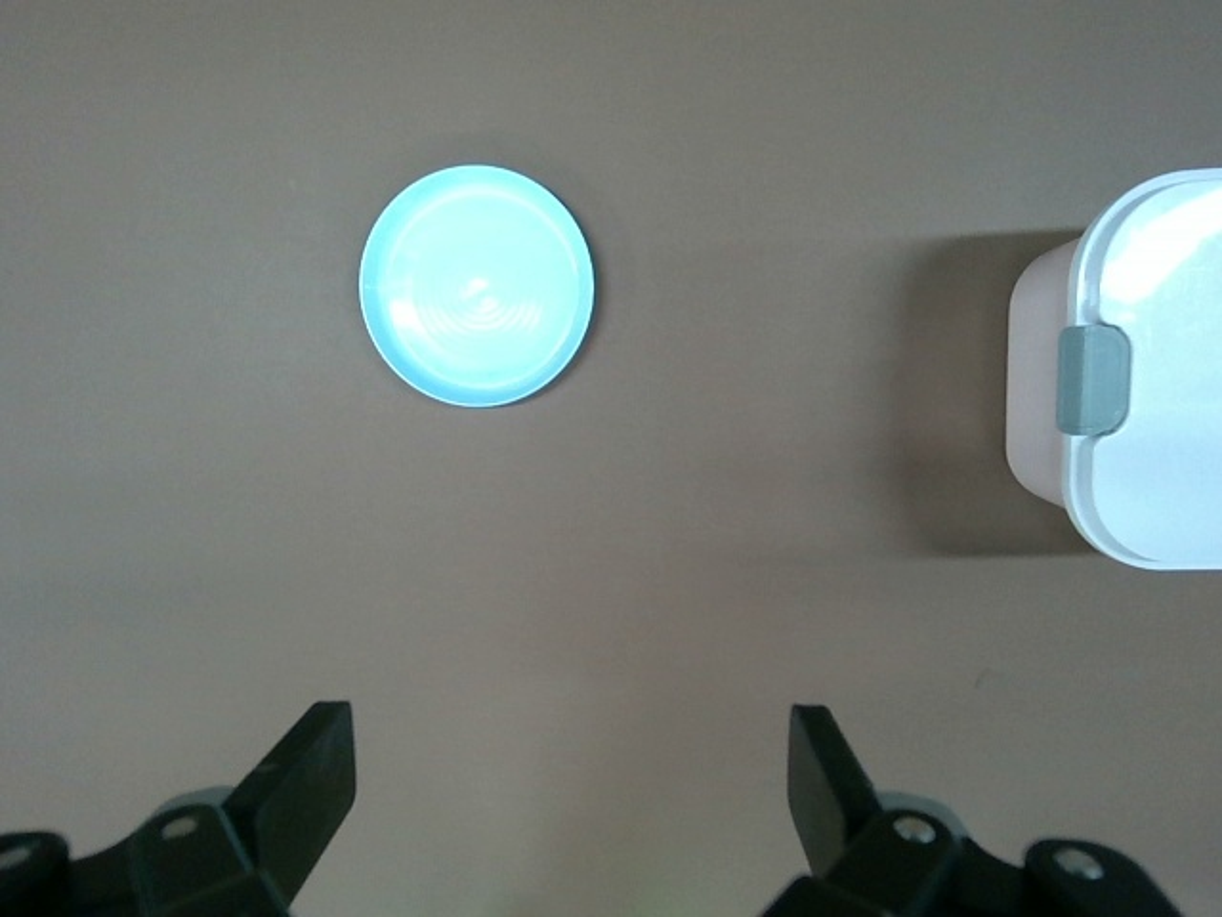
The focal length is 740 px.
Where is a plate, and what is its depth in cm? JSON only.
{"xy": [478, 272], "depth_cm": 58.9}
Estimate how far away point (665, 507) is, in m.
0.614
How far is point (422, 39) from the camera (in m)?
0.572
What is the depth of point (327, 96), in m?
0.580
